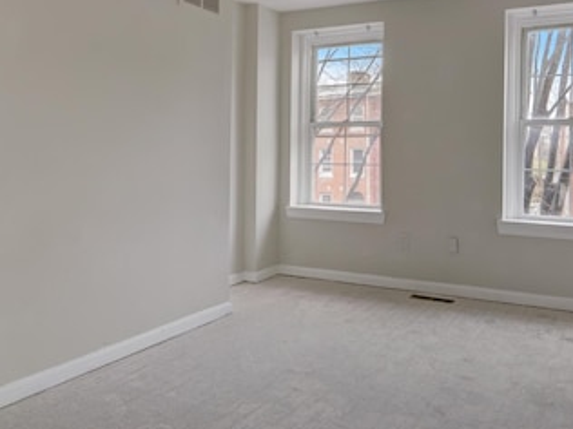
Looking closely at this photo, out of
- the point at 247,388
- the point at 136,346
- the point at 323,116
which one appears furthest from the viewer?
the point at 323,116

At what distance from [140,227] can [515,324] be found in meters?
2.48

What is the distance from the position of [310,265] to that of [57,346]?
2365 millimetres

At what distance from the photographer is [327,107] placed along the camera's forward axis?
15.3 feet

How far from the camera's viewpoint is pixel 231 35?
3.55 metres

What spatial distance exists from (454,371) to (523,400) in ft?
1.37

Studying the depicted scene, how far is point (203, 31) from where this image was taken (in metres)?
3.37

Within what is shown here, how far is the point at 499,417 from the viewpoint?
217 centimetres

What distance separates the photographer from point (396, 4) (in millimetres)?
3988

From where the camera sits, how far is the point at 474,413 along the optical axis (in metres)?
2.22

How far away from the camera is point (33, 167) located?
263 cm

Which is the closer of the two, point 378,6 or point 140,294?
point 140,294

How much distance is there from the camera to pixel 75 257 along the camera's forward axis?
2.85 metres

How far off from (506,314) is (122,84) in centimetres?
294

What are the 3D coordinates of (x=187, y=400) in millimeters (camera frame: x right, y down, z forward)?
(-427, 855, 2558)

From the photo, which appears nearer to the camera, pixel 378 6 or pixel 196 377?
pixel 196 377

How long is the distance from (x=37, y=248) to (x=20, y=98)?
720mm

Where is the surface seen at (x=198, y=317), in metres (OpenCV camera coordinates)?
(-0.54, 0.67, 3.57)

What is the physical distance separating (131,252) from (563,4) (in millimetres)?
3389

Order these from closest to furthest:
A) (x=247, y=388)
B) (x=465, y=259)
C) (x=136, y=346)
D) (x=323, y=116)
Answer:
(x=247, y=388), (x=136, y=346), (x=465, y=259), (x=323, y=116)

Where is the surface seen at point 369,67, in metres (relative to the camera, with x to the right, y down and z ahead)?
(0.76, -1.35, 4.37)

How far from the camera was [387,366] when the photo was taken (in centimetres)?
277

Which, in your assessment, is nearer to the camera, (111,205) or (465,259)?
(111,205)
